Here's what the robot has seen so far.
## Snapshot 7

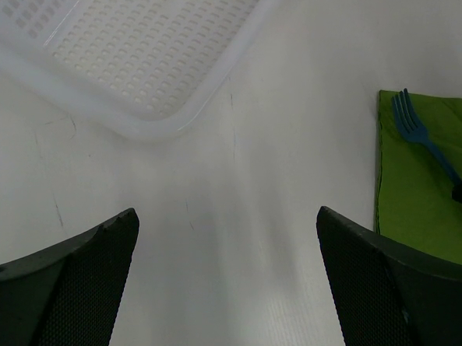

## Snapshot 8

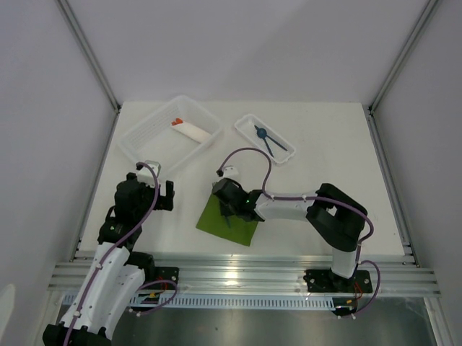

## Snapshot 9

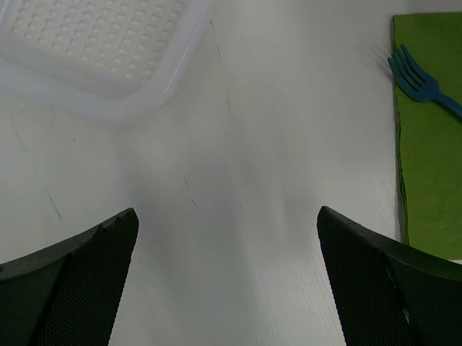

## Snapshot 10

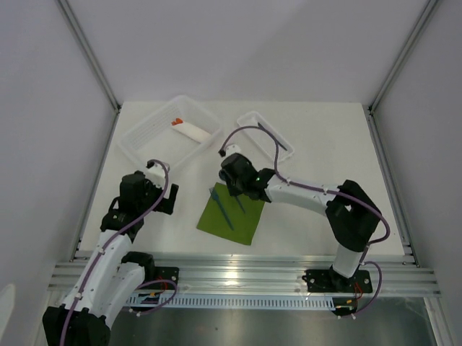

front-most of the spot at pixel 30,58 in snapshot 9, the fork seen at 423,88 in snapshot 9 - The fork seen at 423,88 in snapshot 9
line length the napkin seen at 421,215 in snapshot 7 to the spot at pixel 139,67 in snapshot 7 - 30.5 centimeters
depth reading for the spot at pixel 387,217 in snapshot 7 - 26.6 centimeters
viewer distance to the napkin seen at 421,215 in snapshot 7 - 26.5 centimeters
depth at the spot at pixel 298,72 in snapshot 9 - 25.3 centimeters
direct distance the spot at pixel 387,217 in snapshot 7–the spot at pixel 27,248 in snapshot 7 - 33.0 centimeters
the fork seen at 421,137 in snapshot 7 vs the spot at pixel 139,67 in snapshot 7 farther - The spot at pixel 139,67 in snapshot 7
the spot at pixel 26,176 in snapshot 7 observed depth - 29.7 centimeters
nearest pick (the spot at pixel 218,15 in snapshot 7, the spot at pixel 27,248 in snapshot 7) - The spot at pixel 27,248 in snapshot 7
